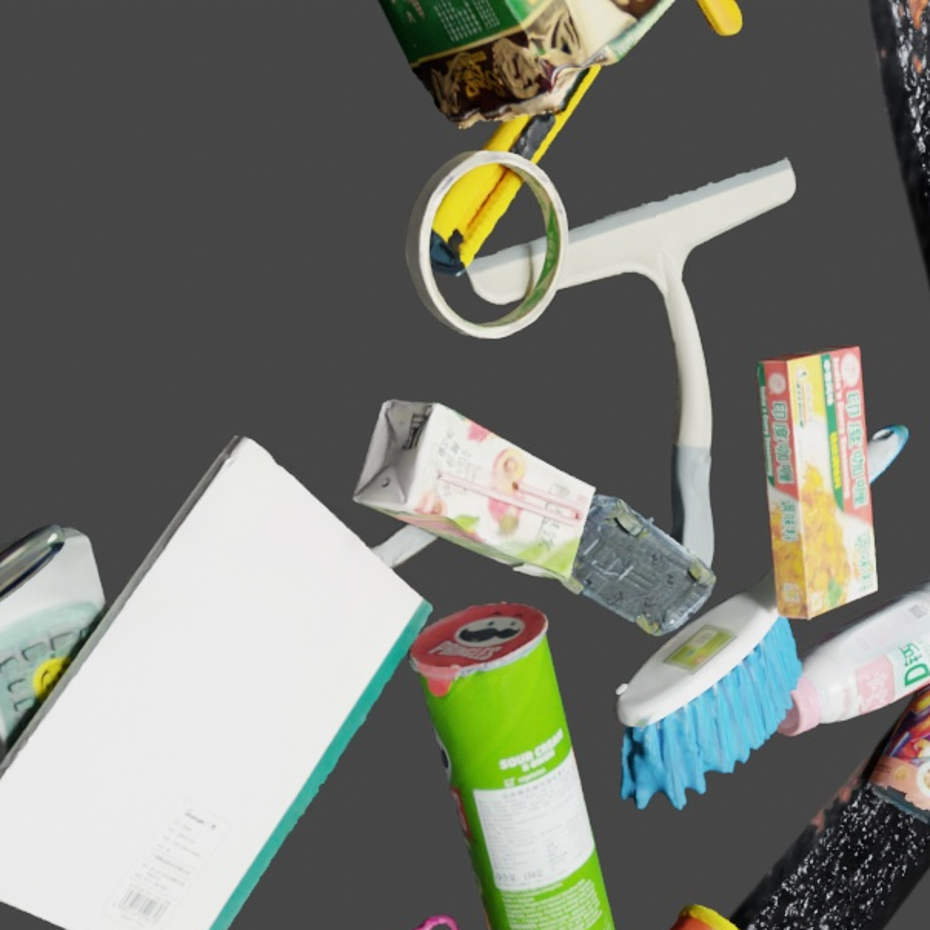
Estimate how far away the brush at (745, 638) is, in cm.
90.3
